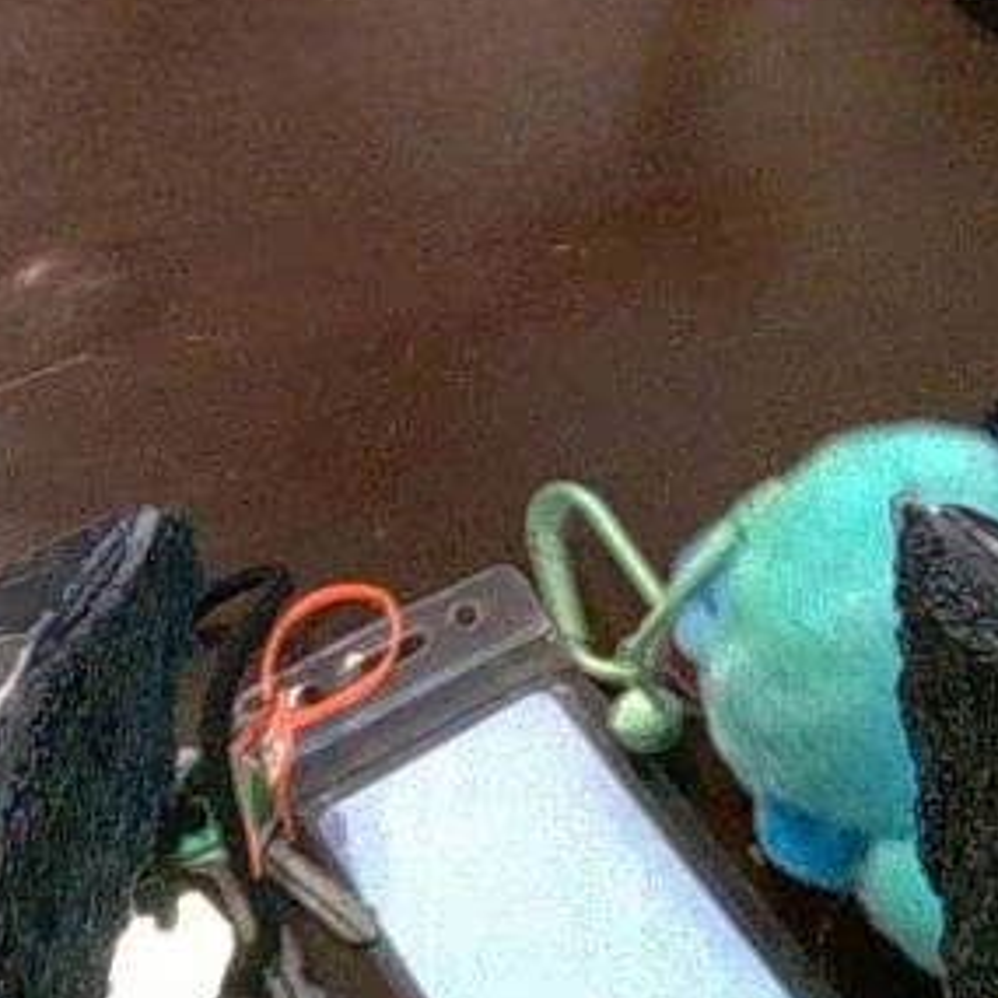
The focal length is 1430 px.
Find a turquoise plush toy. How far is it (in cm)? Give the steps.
Location: (786, 635)
Edge pixels: (784, 871), (890, 425)
Apparent size = sqrt((890 - 784)**2 + (871 - 425)**2) = 458 px
True size ~ 7.6 cm
Distance from the camera = focal length * true size / apparent size = 1430 * 7.6 / 458 = 23.7 cm
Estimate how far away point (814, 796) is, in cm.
22.8
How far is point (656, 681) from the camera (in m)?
0.26
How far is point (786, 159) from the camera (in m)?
0.38
